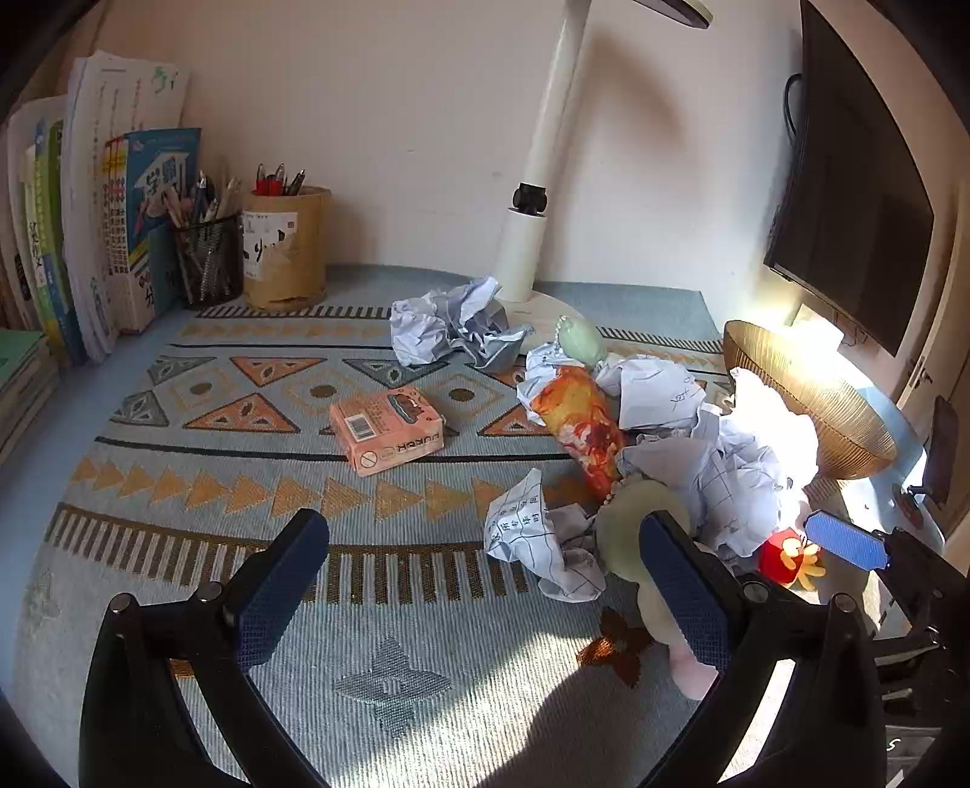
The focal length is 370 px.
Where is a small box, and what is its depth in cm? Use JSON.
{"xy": [392, 428], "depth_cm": 19.7}
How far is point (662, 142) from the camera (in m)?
0.362
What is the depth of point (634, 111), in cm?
33.4
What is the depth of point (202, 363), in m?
0.240
